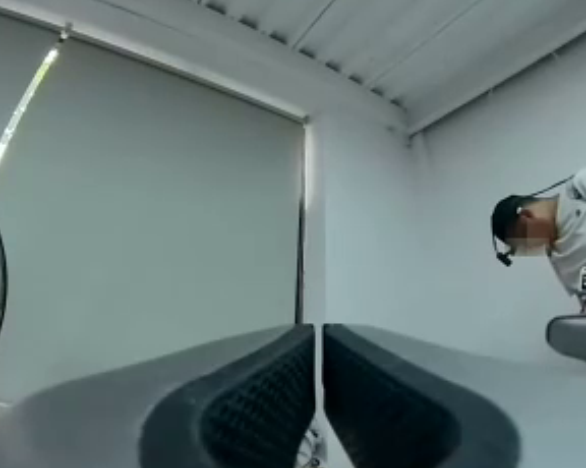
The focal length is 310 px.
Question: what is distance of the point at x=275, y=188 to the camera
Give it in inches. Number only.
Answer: 80.3

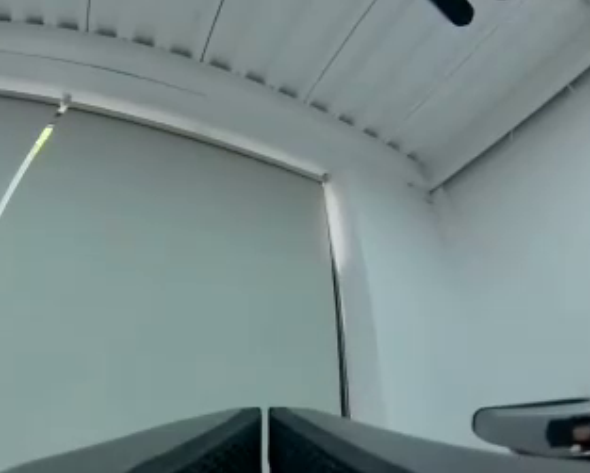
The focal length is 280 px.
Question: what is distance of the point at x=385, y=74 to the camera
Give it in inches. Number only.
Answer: 70.1

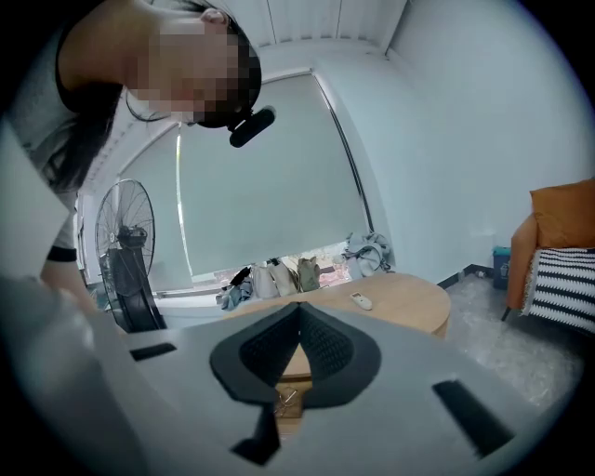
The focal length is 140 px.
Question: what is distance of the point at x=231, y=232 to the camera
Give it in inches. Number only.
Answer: 47.3

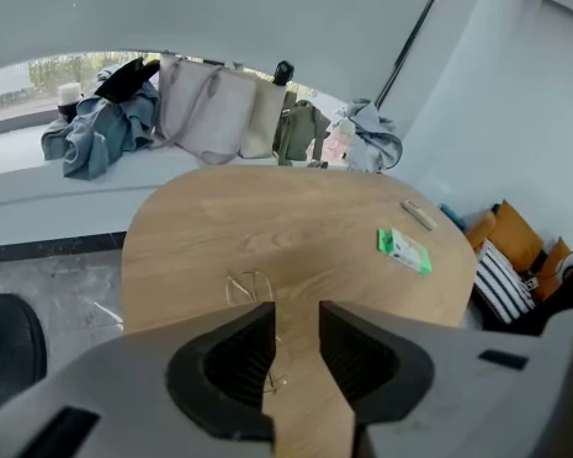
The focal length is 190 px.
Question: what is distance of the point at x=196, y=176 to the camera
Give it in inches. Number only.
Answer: 12.9

